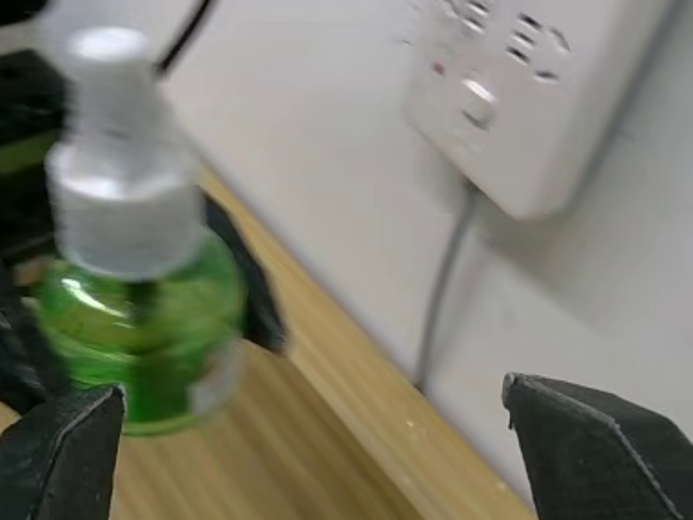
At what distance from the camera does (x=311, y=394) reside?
450mm

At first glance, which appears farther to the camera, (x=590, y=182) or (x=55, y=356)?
(x=590, y=182)

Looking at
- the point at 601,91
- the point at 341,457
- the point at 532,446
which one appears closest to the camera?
the point at 532,446

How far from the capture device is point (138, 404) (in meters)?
0.156

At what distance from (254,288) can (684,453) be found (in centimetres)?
12.4

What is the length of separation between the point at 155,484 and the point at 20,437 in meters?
0.348

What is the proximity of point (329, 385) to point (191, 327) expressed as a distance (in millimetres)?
309

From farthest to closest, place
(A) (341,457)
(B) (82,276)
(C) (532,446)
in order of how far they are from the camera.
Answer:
(A) (341,457) → (B) (82,276) → (C) (532,446)

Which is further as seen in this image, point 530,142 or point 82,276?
point 530,142

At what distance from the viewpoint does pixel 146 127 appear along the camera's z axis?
0.132 meters

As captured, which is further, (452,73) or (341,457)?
(341,457)

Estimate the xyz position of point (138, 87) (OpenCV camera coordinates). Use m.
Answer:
(-0.037, -0.031, 0.126)

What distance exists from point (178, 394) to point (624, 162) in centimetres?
20.5

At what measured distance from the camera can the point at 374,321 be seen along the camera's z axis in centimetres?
48.7

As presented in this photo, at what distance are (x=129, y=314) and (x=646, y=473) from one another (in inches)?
4.19

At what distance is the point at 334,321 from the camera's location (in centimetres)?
49.2

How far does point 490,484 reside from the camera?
40.5 cm

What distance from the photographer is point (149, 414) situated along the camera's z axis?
15.9cm

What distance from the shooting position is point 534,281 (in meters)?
0.355

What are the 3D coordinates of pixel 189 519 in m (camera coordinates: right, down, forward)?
(-0.089, 0.147, 0.383)

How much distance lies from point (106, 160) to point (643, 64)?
0.209 m

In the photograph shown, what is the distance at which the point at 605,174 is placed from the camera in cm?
29.8

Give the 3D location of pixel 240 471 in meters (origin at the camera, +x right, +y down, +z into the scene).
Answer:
(-0.064, 0.127, 0.411)
